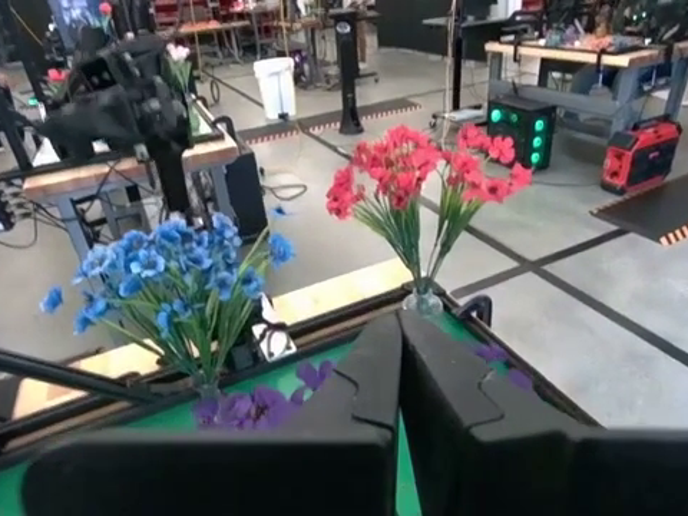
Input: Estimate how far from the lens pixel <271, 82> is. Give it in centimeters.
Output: Around 485.2 cm
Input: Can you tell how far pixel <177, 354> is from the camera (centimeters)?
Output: Around 57.4 cm
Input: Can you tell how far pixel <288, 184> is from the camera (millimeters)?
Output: Around 3525 mm
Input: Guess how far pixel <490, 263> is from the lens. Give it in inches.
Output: Around 95.8 in
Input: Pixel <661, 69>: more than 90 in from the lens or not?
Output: Yes
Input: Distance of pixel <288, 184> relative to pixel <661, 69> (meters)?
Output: Around 2.607 m
